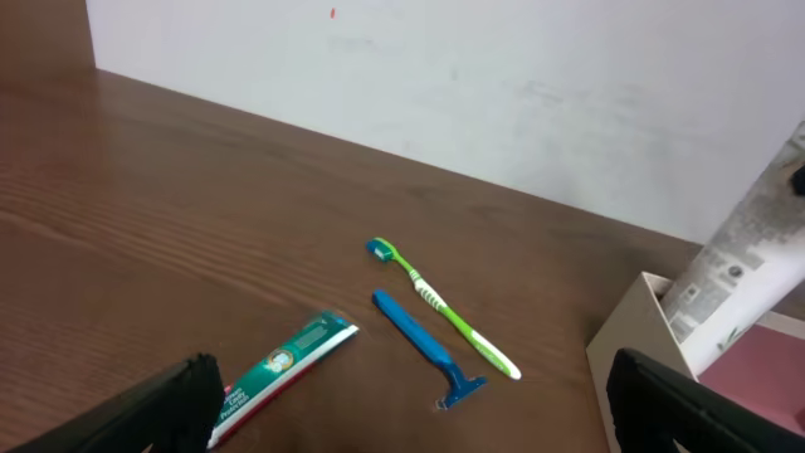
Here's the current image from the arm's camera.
> If the image is covered over from the bottom upward, is the long blue handle hidden before the white Pantene tube located at x=745, y=271?
yes
> Suppose something hits the long blue handle on the side opposite the white Pantene tube located at x=745, y=271. Does the long blue handle move left or right in the image?
right
> Which way should the white Pantene tube located at x=745, y=271 slide to get closer to the centre of the photo, left or right?
left
> Using the usual image convention with the origin at the top-left corner, which has a greater row index: the long blue handle or the white Pantene tube located at x=745, y=271?
the long blue handle
